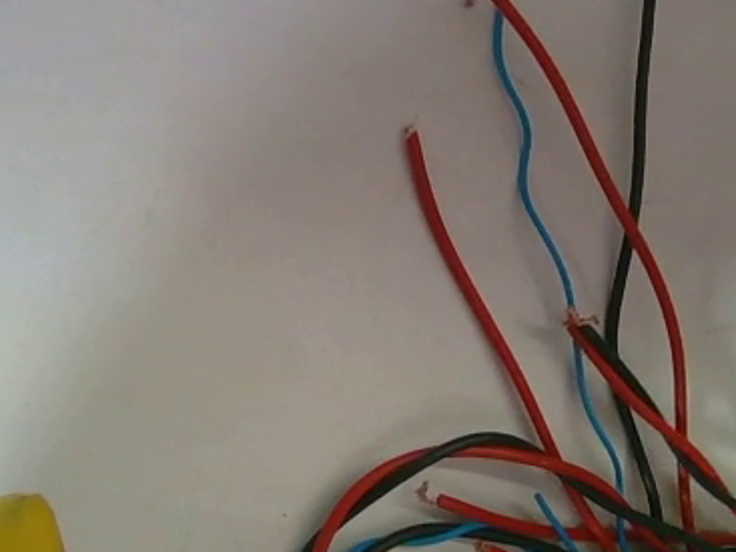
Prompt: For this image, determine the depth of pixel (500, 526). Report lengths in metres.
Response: 0.203 m

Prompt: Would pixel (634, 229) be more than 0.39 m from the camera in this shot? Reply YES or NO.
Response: NO

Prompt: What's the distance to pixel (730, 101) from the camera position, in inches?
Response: 9.0 in

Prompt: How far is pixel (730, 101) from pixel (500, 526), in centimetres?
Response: 13.9 cm

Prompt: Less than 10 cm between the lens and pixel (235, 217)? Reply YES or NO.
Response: NO

